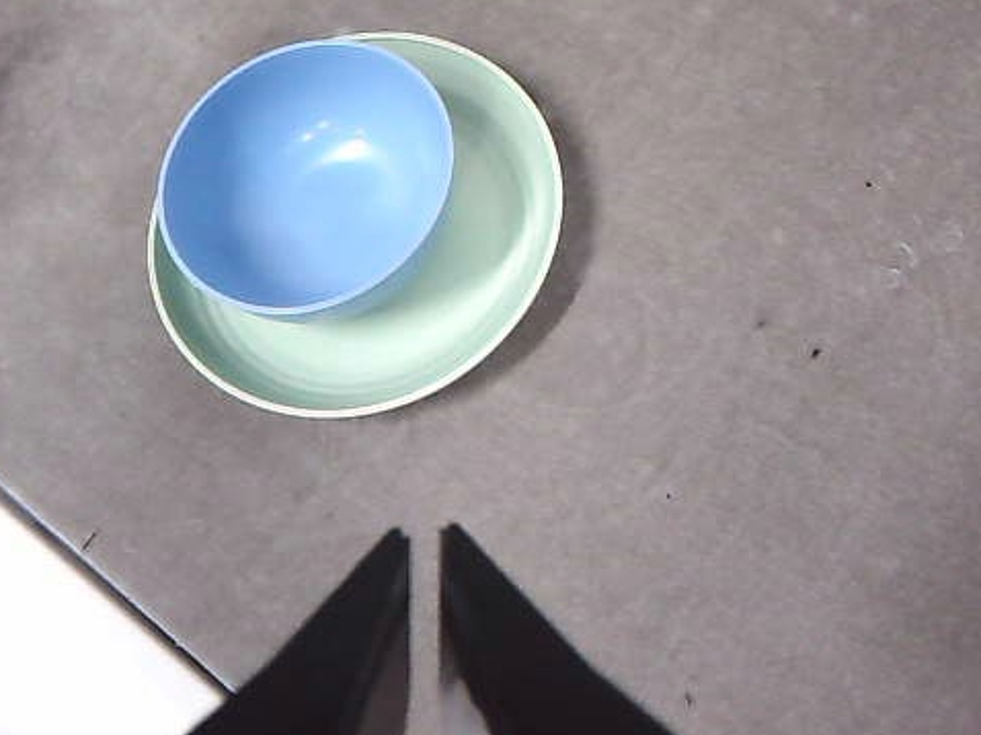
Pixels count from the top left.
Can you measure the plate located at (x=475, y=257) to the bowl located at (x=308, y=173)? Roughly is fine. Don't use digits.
ten centimetres

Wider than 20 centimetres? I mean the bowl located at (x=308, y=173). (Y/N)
N

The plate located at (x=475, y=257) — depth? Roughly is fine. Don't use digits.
forty-three centimetres

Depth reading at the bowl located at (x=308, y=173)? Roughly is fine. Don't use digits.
forty-six centimetres

